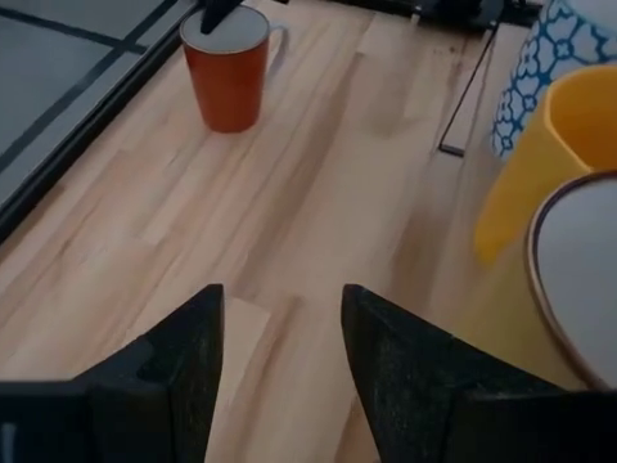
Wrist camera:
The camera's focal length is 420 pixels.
<question>Suppose a fan blew on the yellow mug located at (593, 130) from the side that faces the centre of the picture. Which way would it get pushed, left or right?</question>
<answer>Right.</answer>
<question>Starting at the yellow mug located at (593, 130) in the picture, which horizontal direction leads away from the reddish-brown mug located at (225, 53), left or right?</question>
<answer>Right.</answer>
<question>Ranking the objects by how close they appear to the image's bottom edge, closest first, does the reddish-brown mug located at (225, 53) rank above the yellow mug located at (593, 130)?</question>
<answer>No.</answer>
